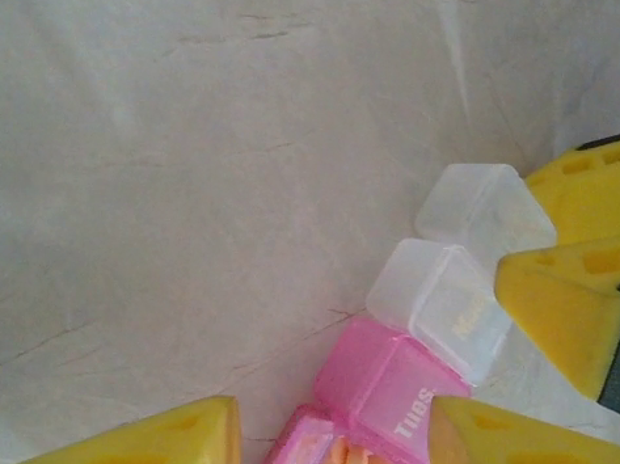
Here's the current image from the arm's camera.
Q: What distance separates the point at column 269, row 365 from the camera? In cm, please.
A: Approximately 13.9 cm
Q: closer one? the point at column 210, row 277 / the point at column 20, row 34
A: The point at column 20, row 34
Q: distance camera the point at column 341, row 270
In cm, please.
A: Approximately 14.8 cm
